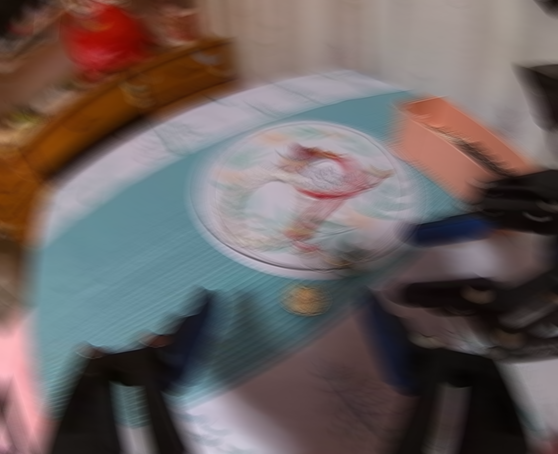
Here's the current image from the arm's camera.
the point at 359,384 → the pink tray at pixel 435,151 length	8 inches
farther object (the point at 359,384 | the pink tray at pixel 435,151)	The pink tray at pixel 435,151
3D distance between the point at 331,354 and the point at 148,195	8 inches
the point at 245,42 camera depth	24 inches
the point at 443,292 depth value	4 inches
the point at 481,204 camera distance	4 inches
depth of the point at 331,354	5 inches
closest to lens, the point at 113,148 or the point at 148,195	The point at 148,195
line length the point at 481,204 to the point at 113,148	17 inches
